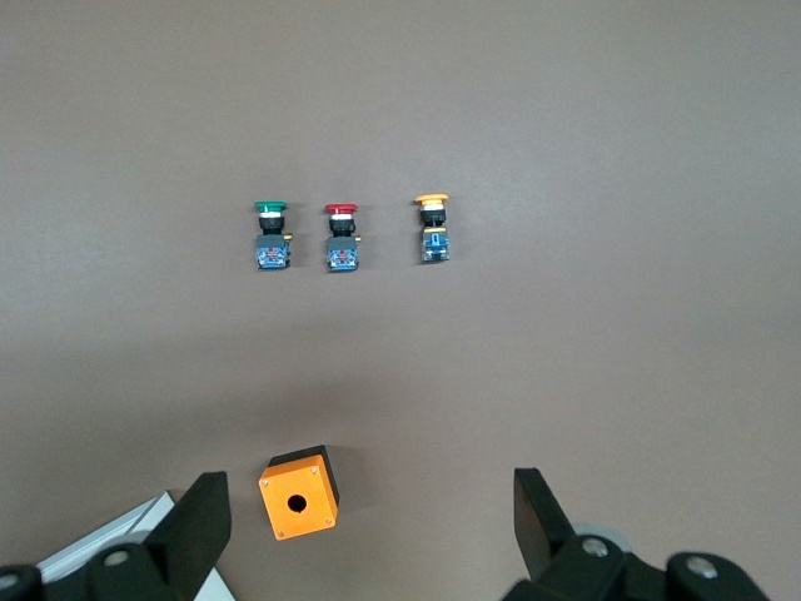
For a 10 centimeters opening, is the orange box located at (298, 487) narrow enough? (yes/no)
yes
